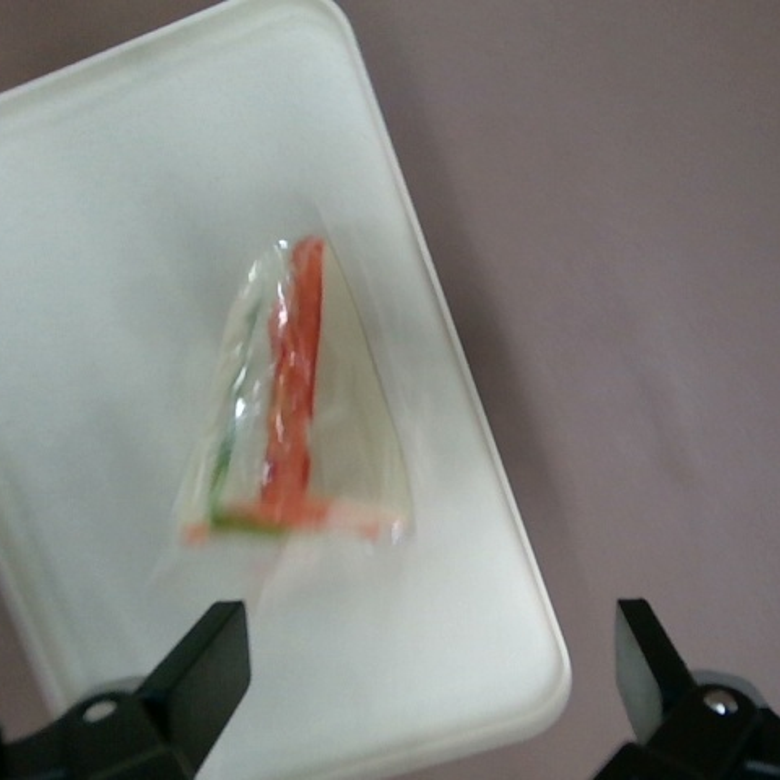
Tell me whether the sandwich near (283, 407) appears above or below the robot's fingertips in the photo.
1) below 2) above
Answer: 2
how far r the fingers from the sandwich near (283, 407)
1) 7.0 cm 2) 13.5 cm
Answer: 2
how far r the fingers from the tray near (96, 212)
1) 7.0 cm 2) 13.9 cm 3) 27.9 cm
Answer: 3
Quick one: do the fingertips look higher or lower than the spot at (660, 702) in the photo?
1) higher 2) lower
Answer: 1
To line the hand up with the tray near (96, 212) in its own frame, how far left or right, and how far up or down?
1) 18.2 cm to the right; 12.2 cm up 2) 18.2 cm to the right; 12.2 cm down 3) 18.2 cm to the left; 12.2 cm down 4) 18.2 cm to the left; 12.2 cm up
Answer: 4
